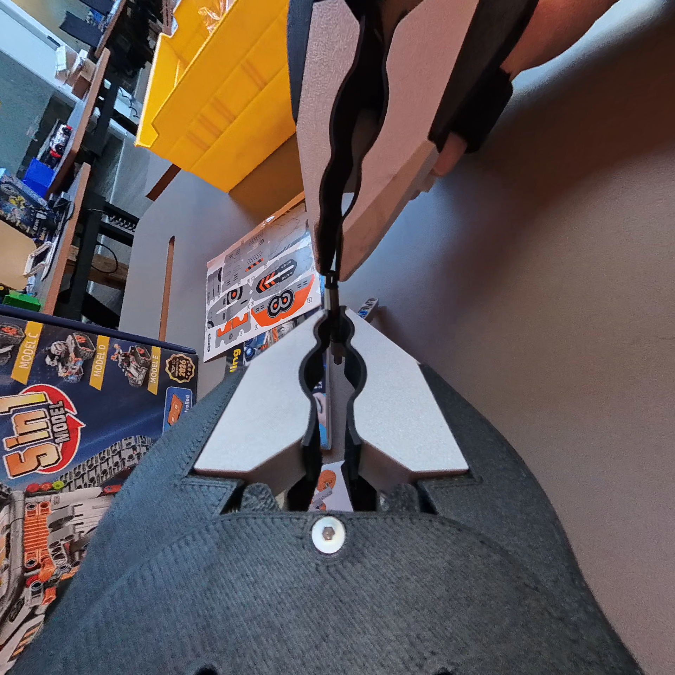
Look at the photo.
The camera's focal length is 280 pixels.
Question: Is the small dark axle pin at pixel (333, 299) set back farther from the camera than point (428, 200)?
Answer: Nope

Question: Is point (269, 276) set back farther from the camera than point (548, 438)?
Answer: Yep

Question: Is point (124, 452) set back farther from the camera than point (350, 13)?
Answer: Yep

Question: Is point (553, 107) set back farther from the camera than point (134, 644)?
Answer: Yep

